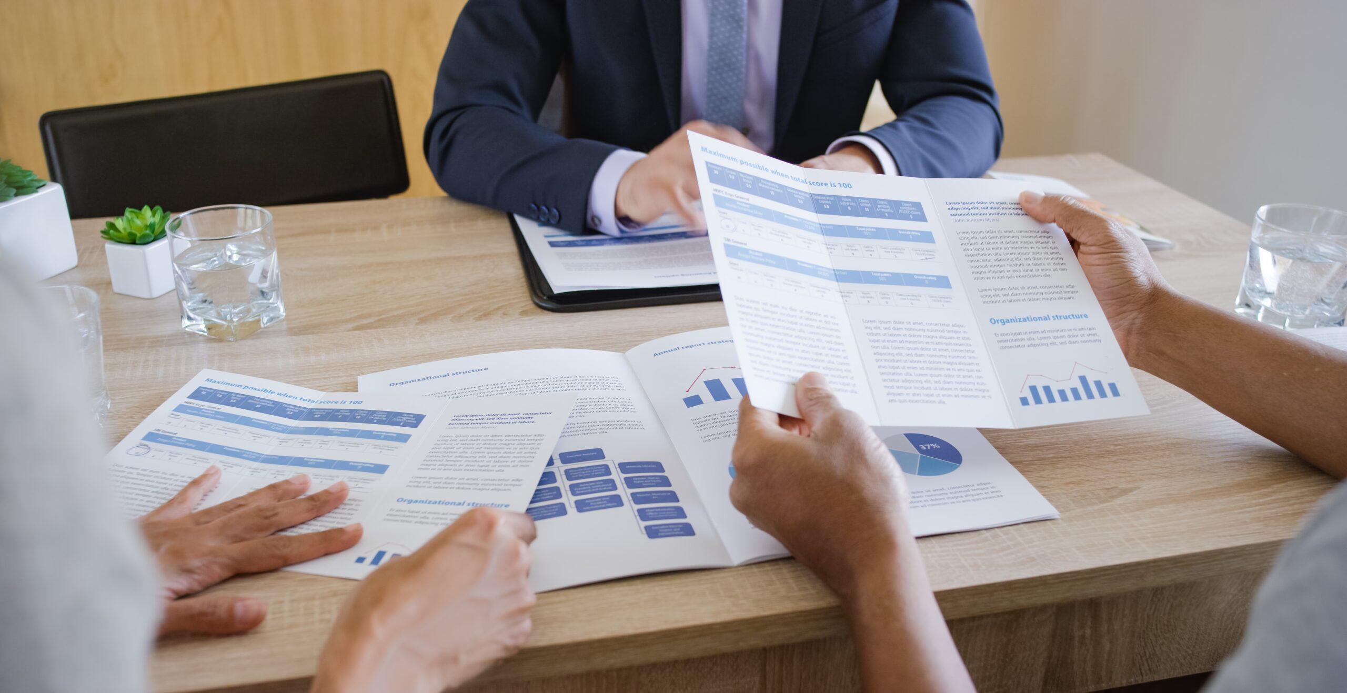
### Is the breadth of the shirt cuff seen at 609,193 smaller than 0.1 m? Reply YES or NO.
YES.

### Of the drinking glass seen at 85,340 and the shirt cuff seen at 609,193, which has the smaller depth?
The drinking glass.

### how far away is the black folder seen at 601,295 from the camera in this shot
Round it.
0.85 m.

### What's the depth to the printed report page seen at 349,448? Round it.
0.65 m.

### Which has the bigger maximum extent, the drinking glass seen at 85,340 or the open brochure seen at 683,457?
The open brochure.

